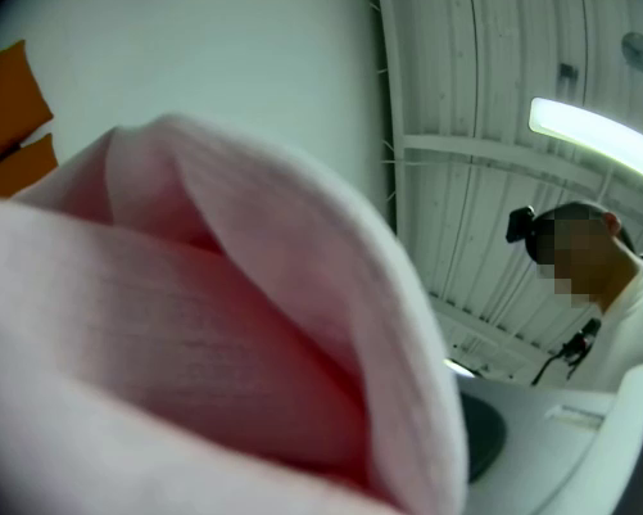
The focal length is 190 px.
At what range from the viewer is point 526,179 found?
90.5 cm

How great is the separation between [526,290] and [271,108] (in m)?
2.590

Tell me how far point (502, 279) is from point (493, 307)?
0.461 m

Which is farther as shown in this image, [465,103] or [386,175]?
[386,175]

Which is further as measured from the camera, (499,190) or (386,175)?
(386,175)

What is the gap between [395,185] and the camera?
1.710 m

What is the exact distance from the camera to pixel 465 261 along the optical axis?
1.729 metres

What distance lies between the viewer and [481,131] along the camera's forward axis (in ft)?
3.328

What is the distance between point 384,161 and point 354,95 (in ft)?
2.013

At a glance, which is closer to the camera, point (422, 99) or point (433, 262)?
point (422, 99)

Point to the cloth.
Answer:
(197,367)

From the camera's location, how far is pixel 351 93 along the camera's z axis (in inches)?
46.95

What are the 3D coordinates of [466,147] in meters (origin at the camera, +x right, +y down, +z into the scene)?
(0.994, -0.819, 1.051)

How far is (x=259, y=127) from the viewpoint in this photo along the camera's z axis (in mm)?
973

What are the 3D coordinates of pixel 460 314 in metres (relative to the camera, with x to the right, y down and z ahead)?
(1.807, 0.741, 2.082)

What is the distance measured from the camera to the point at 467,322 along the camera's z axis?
6.462 ft

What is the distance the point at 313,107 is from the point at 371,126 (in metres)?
0.565

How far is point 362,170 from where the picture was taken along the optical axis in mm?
1539
